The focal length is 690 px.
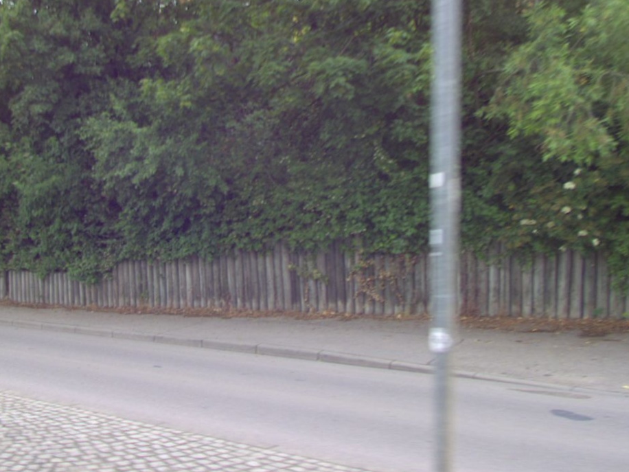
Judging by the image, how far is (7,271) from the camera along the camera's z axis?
16178mm

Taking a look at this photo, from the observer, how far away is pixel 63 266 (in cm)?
1502

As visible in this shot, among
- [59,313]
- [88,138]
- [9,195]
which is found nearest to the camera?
[59,313]

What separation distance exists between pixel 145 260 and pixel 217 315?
2352 millimetres

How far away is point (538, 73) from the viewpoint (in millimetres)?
10527

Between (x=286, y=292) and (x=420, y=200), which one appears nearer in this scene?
(x=420, y=200)

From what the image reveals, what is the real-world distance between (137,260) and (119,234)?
75 centimetres

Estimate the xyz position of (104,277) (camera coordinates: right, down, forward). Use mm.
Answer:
(-4581, 882, 14470)

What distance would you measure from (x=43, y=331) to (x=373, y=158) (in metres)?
6.70

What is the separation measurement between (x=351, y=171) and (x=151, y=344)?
14.9ft

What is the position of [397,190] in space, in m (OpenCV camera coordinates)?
(1.29, -0.72, 11.66)

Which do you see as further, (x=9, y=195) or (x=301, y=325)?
(x=9, y=195)

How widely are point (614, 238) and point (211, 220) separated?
661cm

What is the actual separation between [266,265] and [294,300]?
83 centimetres

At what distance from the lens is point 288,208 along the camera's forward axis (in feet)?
40.5

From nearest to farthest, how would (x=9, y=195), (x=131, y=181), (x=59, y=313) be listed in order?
1. (x=131, y=181)
2. (x=59, y=313)
3. (x=9, y=195)

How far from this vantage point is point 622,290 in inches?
447

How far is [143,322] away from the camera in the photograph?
40.0 feet

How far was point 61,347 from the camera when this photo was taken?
971 centimetres

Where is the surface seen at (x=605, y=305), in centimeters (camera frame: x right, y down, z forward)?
(428, 102, 1145)

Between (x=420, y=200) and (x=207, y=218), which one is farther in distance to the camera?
(x=207, y=218)

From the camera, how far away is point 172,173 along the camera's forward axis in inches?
463

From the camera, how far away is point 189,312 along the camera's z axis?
43.7 ft
